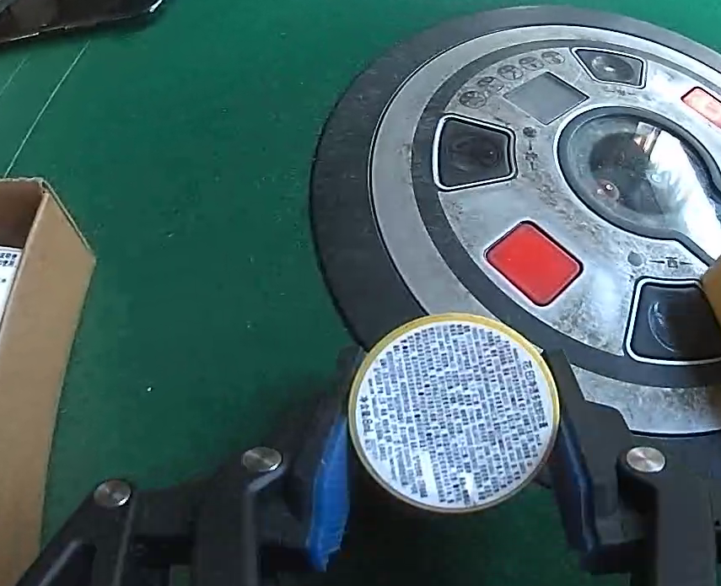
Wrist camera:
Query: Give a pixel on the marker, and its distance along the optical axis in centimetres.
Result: This image doesn't seem to have a marker in it.
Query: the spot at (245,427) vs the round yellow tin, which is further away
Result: The farther one is the spot at (245,427).
